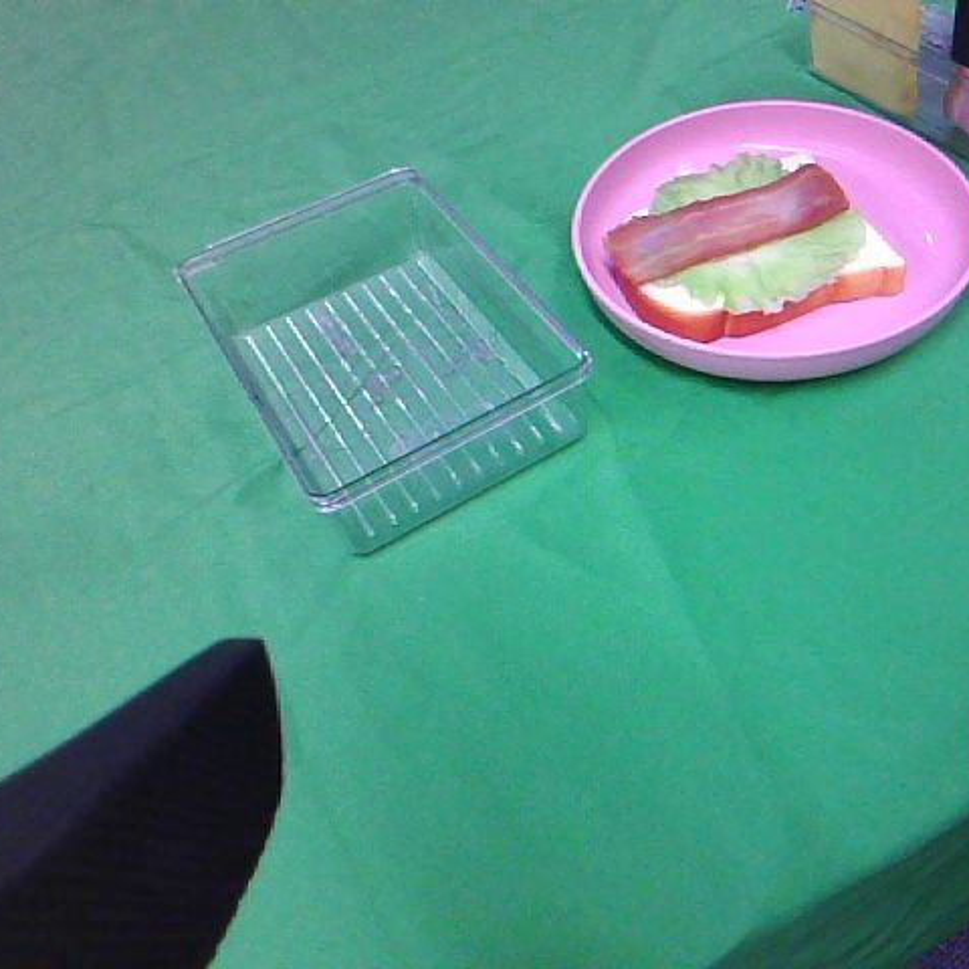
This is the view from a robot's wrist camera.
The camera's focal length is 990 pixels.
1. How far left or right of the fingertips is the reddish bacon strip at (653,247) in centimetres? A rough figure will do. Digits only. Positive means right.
2
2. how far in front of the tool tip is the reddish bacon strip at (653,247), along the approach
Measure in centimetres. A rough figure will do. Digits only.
41
